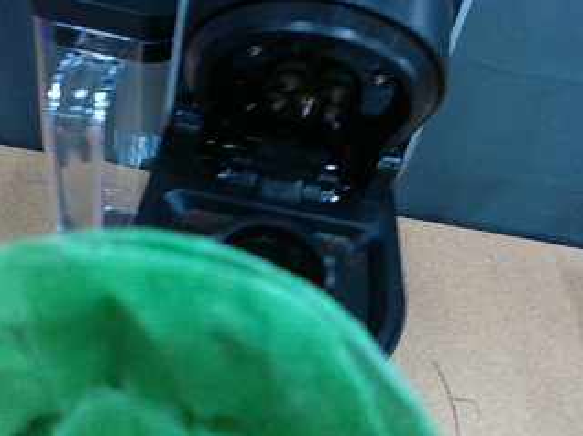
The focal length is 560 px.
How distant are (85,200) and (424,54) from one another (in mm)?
207

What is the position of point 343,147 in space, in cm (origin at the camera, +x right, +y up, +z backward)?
(2.5, 3.4, -26.8)

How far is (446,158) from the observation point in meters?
0.656

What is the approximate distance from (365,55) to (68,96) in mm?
163

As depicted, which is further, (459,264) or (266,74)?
(459,264)

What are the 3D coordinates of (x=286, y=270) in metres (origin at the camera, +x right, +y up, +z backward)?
(-0.002, -0.023, -0.248)

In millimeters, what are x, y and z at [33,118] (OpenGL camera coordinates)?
(-271, 105, -599)

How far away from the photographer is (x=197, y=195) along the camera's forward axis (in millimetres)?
252

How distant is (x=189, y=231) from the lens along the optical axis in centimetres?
24.8

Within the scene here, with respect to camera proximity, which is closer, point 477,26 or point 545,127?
point 477,26

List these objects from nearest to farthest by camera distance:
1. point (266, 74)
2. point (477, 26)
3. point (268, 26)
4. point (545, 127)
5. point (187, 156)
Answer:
point (268, 26), point (266, 74), point (187, 156), point (477, 26), point (545, 127)

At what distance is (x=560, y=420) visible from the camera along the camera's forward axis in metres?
0.537

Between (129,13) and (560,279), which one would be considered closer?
(129,13)

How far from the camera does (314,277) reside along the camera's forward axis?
0.801 feet

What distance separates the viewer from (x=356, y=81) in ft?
0.720

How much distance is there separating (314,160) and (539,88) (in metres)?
0.455

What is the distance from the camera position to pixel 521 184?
2.253 ft

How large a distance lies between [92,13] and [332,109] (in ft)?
0.448

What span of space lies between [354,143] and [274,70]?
0.064 metres

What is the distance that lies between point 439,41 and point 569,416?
479 mm

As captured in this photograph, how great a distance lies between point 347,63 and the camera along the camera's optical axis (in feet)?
0.681

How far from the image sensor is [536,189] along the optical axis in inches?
27.31

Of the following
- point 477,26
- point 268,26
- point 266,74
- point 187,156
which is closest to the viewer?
point 268,26
